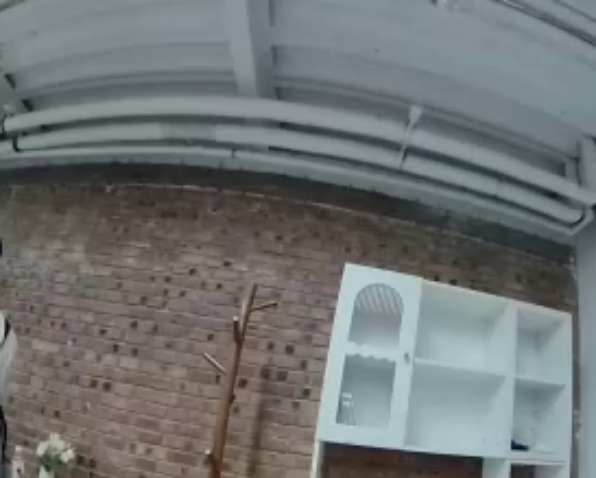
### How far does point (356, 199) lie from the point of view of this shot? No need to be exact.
1.83 m

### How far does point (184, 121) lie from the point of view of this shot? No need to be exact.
1.86 m

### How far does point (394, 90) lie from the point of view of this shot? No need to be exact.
1.75 m

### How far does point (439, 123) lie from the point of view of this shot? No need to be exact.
1.79 m

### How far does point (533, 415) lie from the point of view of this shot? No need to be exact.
1.02 m

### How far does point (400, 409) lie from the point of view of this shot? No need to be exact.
0.96 m

